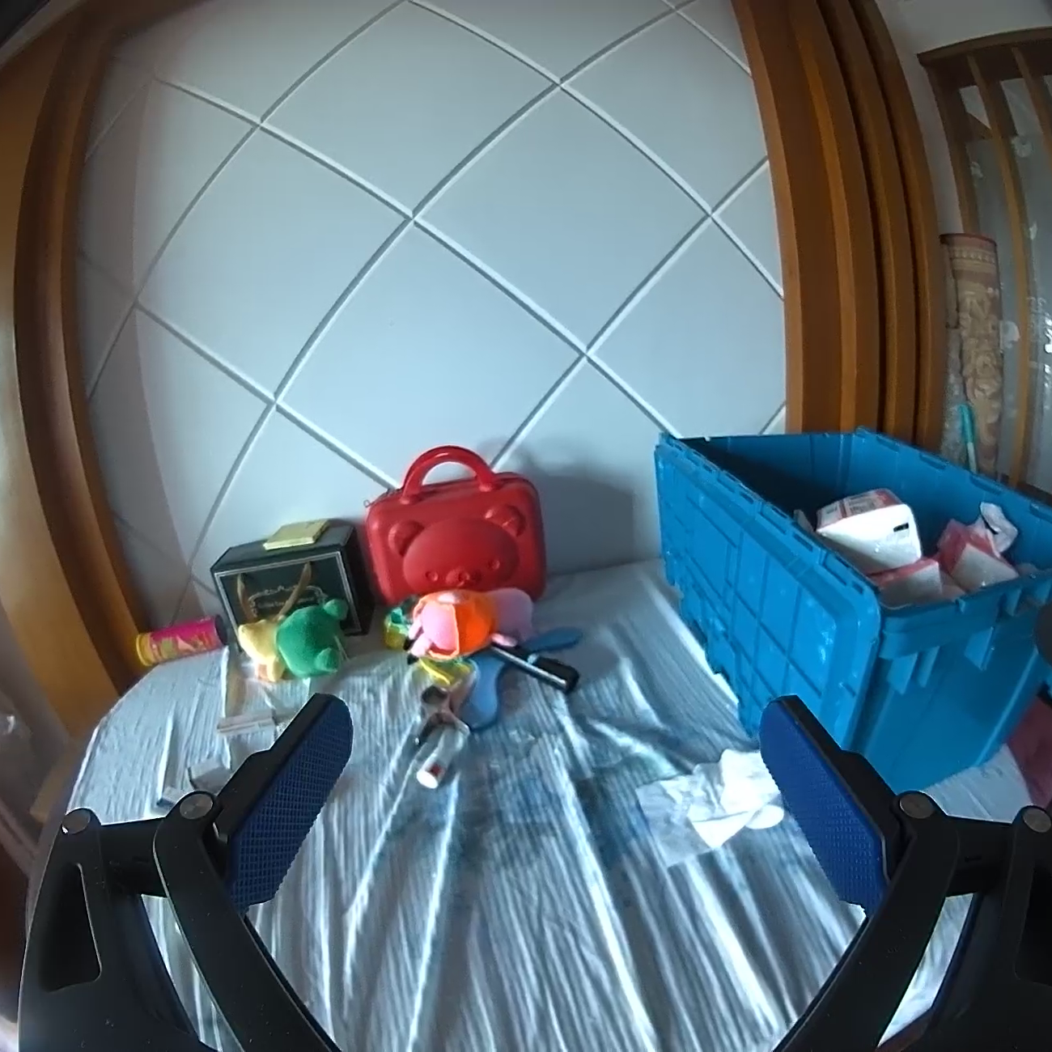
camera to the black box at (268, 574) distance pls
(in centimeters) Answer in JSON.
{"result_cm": 76.3}
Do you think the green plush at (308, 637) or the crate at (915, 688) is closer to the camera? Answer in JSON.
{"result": "crate"}
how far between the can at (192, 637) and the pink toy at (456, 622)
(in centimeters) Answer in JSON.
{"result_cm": 59.3}
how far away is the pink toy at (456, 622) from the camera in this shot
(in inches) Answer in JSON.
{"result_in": 25.9}
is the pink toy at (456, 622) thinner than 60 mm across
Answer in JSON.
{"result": false}
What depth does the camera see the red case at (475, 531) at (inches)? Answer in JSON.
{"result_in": 31.0}
